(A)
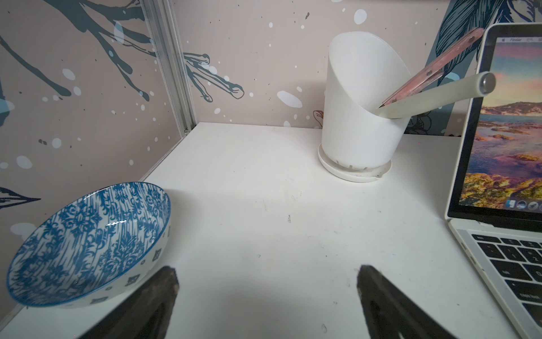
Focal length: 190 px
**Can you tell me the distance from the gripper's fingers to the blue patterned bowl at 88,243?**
About 21.8 cm

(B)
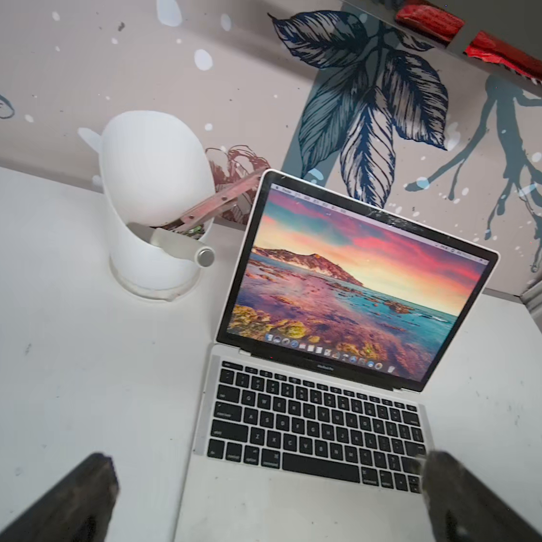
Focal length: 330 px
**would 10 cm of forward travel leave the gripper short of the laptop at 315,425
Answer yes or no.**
Yes

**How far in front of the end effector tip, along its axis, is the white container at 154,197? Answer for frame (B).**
About 32.7 cm

